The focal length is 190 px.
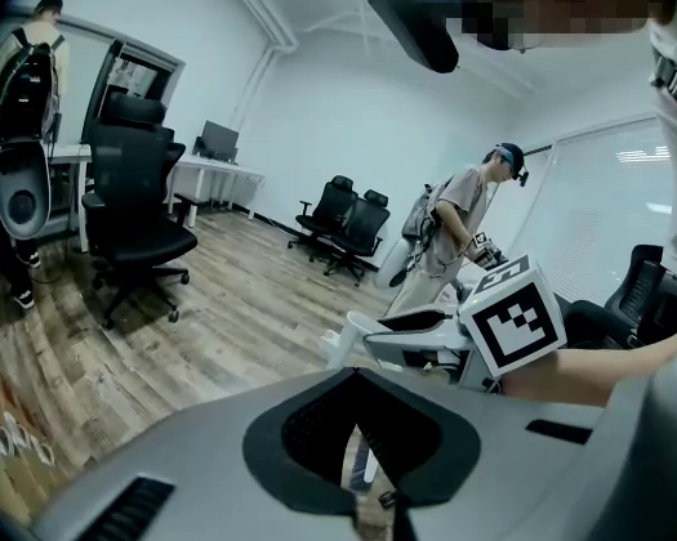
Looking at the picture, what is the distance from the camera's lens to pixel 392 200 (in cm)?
270.5

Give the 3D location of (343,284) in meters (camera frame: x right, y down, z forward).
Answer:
(0.060, 0.163, 2.328)

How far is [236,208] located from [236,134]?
128.0 cm

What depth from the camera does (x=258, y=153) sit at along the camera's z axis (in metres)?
2.923

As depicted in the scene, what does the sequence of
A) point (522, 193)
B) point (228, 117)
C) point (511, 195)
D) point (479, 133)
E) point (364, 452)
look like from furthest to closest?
point (228, 117), point (479, 133), point (511, 195), point (522, 193), point (364, 452)

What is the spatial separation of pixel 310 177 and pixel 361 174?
0.808 metres

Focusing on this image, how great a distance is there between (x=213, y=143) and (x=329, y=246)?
2.269m

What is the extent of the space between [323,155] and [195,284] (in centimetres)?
246.9

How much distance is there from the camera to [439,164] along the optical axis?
2.374m

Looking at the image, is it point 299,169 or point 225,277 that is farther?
point 299,169

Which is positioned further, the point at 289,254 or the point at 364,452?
the point at 289,254

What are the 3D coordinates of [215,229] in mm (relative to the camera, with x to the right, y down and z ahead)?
(-1569, -515, 2304)

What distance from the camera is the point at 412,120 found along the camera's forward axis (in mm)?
2278

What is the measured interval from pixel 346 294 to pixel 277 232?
66.78 inches

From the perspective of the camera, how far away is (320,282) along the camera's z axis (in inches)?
84.64

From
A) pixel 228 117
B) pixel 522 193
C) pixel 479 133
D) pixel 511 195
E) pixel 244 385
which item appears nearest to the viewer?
pixel 244 385

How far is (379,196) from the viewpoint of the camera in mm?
2628

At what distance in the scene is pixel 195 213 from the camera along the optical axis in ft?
6.735

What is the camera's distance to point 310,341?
1.316m

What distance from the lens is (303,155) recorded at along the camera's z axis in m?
2.803

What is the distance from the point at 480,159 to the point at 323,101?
8.278ft

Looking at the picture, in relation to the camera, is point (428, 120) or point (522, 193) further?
point (428, 120)

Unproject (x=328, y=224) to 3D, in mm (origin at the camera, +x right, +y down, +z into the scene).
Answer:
(-154, -658, 2772)
